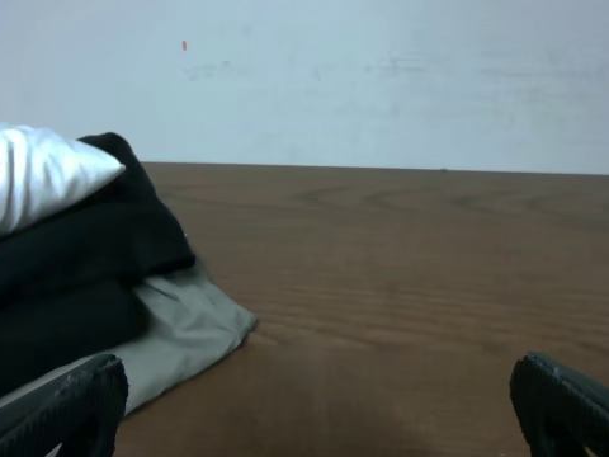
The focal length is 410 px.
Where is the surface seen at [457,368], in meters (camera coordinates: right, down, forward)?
(0.113, 0.104, 0.298)

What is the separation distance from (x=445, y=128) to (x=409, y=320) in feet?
1.088

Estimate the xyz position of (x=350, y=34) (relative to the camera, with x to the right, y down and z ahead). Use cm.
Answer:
(5.9, -24.5, 51.8)

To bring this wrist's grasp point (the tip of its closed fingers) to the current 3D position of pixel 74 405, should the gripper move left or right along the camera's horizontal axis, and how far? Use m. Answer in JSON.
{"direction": "left", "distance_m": 0.046}

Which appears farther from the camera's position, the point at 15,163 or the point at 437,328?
the point at 437,328

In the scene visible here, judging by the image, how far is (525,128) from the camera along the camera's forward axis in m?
0.560

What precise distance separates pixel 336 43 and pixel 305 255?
285 millimetres

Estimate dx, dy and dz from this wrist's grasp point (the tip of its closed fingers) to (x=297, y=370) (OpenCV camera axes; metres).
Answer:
(-0.008, 0.070, 0.206)

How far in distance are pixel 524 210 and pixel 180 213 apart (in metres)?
0.424

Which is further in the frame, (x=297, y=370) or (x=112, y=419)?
(x=297, y=370)

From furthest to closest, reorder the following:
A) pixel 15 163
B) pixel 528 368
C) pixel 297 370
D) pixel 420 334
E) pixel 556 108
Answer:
pixel 556 108, pixel 420 334, pixel 297 370, pixel 15 163, pixel 528 368

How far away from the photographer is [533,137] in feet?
1.857

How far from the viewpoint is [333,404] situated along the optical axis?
0.276 meters

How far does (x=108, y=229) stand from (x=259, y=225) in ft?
0.690

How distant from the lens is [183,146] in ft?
2.019

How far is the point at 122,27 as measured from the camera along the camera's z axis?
541mm

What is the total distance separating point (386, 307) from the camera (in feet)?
1.167

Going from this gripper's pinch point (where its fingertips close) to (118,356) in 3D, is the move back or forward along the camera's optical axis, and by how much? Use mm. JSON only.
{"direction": "forward", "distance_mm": 173}

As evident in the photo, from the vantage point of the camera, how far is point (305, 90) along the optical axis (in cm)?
55.8

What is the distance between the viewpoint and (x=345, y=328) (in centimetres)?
33.6

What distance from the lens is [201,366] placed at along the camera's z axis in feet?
0.964

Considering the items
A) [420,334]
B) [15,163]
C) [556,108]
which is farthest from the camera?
[556,108]

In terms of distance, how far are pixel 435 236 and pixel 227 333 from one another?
256mm

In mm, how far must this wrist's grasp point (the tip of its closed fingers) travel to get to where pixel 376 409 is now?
203

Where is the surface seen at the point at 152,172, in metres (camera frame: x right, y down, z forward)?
(-0.220, -0.082, 0.609)

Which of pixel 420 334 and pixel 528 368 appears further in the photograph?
pixel 420 334

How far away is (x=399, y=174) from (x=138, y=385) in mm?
446
